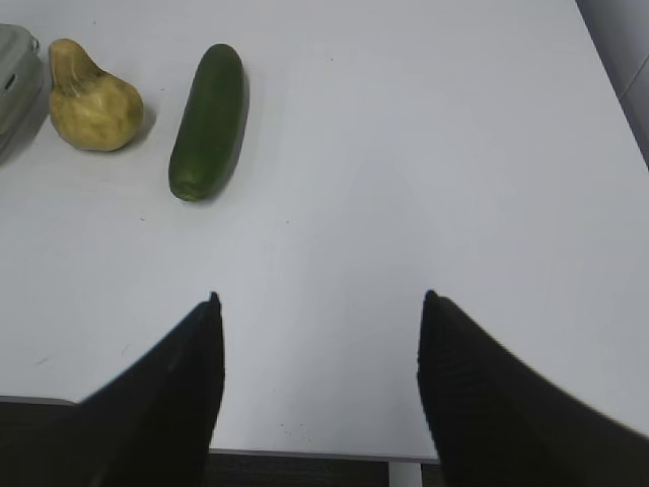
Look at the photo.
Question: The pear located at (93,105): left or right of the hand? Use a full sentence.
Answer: The lateral correction needed for the pear located at (93,105) is to the left.

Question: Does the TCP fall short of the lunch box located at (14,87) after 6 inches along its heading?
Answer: Yep.

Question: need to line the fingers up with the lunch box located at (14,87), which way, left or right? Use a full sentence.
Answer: To line up with the lunch box located at (14,87), the gripper must shift left.

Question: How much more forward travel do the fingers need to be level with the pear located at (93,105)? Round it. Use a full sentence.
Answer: The forward distance from the fingertips along the gripper's pointing direction to the pear located at (93,105) is 30 centimeters.

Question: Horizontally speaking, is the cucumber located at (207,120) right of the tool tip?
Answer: Nope.

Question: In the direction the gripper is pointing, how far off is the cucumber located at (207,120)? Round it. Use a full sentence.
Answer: Projected onto the approach axis, the distance from the fingertips to the cucumber located at (207,120) comes to 30 centimeters.

